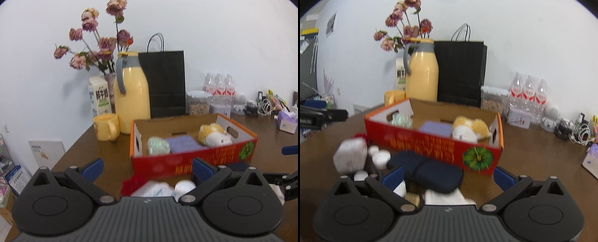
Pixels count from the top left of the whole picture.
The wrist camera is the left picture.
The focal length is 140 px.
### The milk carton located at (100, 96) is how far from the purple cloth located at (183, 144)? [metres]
0.394 m

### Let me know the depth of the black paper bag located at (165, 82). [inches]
23.9 in

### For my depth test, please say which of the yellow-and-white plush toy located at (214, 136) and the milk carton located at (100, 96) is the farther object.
The milk carton

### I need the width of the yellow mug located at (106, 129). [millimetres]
95 mm

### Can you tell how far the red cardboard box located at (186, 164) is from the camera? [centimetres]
27.6 cm

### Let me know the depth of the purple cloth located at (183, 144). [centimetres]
42.0 cm

